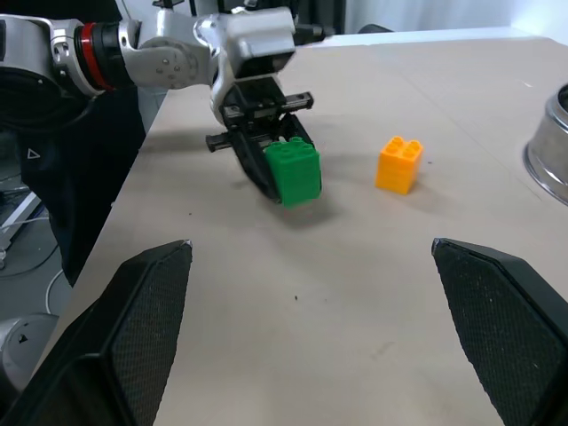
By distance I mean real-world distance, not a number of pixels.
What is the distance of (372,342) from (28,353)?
1.012ft

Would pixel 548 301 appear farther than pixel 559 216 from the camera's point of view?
No

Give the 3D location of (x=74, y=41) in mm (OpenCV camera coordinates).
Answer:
(-174, -145, 293)

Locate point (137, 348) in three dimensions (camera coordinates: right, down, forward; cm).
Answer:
(-2.7, 2.6, 6.5)

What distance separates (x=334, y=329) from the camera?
0.689 feet

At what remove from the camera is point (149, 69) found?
1.015ft

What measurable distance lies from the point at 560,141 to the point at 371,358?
0.27 metres

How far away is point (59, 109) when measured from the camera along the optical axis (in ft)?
1.05

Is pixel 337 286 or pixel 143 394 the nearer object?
pixel 143 394

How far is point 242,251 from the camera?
0.859ft

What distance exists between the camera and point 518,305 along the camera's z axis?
67mm

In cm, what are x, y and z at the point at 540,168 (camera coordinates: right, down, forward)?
(24.8, -4.2, 32.8)

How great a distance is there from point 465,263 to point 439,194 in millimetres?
248

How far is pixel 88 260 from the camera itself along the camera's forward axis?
0.886ft

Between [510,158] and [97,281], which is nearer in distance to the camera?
[97,281]

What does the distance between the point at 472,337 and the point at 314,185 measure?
210 millimetres

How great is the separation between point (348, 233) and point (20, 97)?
11.77 inches

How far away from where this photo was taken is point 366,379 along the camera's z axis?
0.18 m

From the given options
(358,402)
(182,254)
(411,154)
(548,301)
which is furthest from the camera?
(411,154)

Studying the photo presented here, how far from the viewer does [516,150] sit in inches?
14.61

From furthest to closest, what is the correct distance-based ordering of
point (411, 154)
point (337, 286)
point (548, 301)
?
point (411, 154) → point (337, 286) → point (548, 301)

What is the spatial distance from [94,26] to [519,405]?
37.0cm

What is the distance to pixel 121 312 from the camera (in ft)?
0.21
